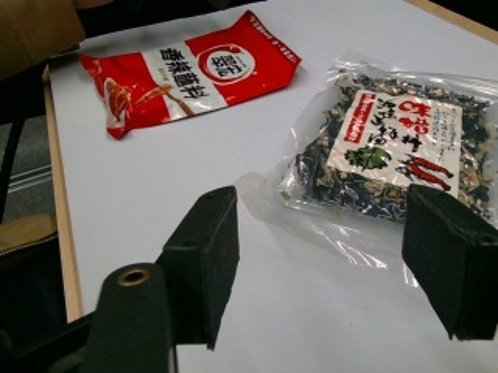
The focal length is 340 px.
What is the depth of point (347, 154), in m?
0.270
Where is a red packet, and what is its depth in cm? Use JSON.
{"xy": [173, 81], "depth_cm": 37.0}
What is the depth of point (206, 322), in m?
0.072
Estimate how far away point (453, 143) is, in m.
0.281
